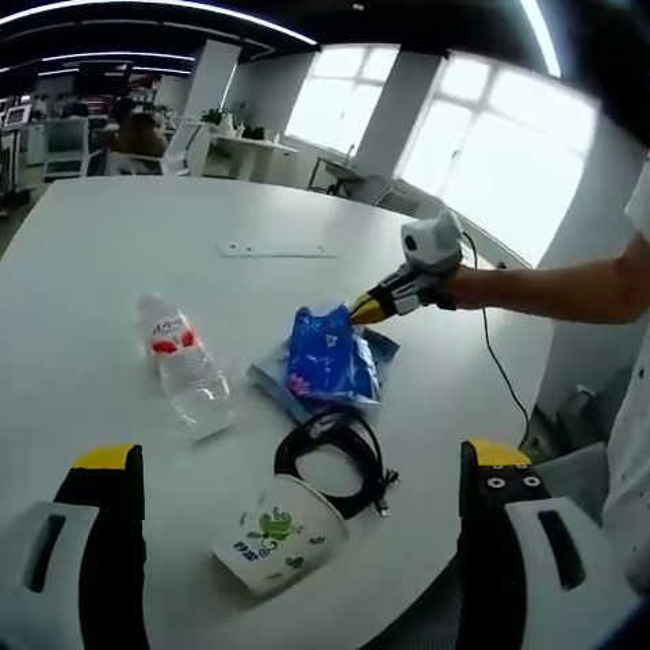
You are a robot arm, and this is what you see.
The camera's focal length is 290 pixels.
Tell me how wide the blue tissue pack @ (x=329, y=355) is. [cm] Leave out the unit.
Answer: 10.6
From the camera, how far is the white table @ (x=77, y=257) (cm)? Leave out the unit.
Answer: 36.2
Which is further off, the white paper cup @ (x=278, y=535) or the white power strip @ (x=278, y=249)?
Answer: white power strip
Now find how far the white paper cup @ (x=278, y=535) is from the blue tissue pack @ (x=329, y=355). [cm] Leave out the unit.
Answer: 21.9
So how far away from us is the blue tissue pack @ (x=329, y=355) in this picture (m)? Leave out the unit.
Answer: 0.335
